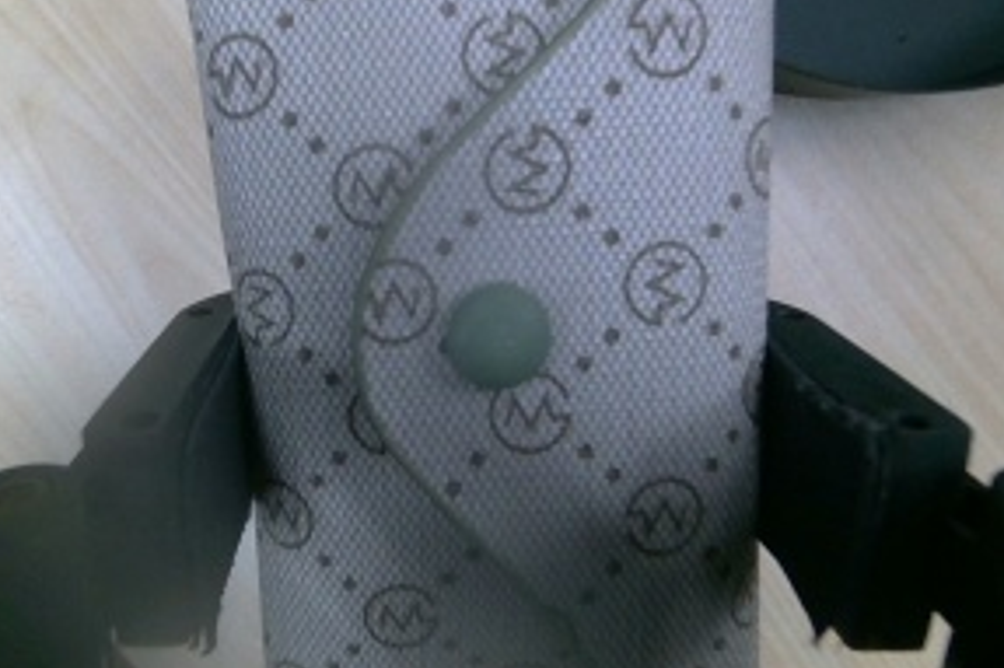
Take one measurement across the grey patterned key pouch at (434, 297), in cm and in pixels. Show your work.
Physical size ≈ 5.4 cm
Edges: (236, 297), (764, 297)
Size in the image = 764 − 236 = 528 px
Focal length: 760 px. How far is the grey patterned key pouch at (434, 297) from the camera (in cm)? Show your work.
Depth = focal length × physical size ÷ size in the image = 760 × 5.4 ÷ 528 = 7.8 cm
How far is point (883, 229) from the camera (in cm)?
16.6
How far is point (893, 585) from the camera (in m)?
0.069
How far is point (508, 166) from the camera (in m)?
0.071
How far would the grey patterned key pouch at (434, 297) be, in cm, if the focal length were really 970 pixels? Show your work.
Depth = focal length × physical size ÷ size in the image = 970 × 5.4 ÷ 528 = 9.9 cm
